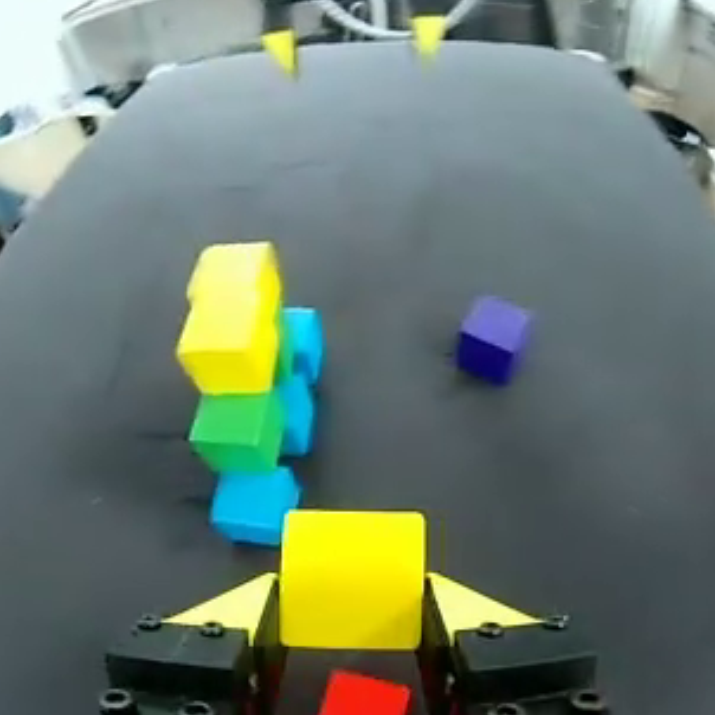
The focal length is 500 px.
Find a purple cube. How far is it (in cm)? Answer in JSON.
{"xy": [493, 335], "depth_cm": 24.6}
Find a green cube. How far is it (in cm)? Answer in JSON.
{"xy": [235, 429], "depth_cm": 19.5}
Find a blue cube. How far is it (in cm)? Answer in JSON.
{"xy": [249, 505], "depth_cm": 20.8}
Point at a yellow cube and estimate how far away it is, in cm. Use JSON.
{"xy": [351, 564], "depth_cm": 10.8}
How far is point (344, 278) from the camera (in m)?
0.321
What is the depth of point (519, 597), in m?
0.203
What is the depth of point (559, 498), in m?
0.227
